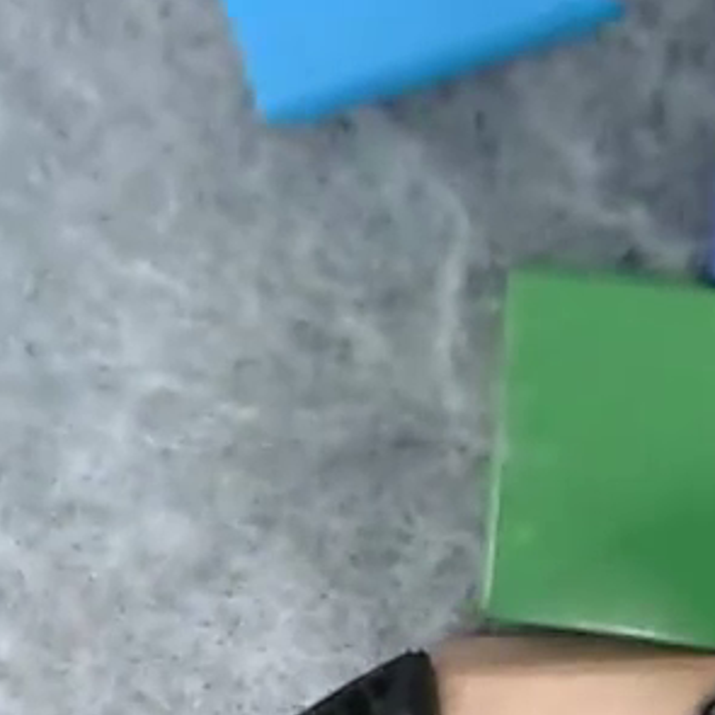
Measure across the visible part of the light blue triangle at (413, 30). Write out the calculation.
Physical span ~ 3.1 cm
Endpoints: (233, 30), (585, 30)
Apparent span = 585 - 233 = 352 px
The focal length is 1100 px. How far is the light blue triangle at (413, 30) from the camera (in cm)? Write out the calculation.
Distance from the camera = focal length * physical span / apparent span = 1100 * 3.1 / 352 = 9.7 cm
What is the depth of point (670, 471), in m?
0.105
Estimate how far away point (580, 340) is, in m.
0.103
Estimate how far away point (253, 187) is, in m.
0.113
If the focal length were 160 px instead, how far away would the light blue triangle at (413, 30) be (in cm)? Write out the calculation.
Distance from the camera = focal length * physical span / apparent span = 160 * 3.1 / 352 = 1.4 cm
